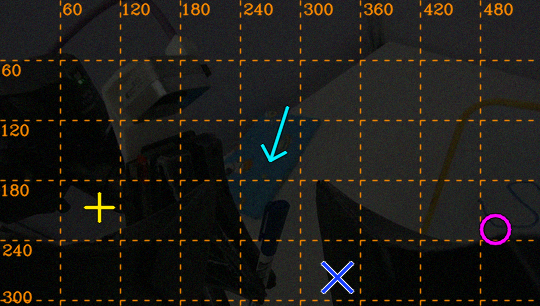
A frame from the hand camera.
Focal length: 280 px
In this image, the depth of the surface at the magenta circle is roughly 24.9 cm.
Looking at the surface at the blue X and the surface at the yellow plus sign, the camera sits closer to the surface at the blue X.
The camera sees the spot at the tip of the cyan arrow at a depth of 62.6 cm.
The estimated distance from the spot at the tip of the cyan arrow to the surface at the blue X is 52.4 cm.
